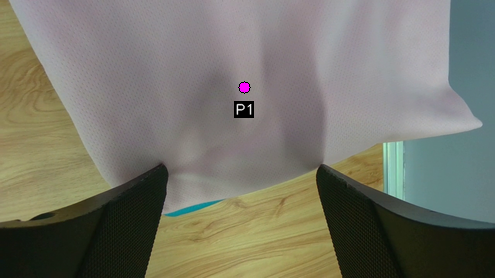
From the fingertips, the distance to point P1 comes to 5cm.
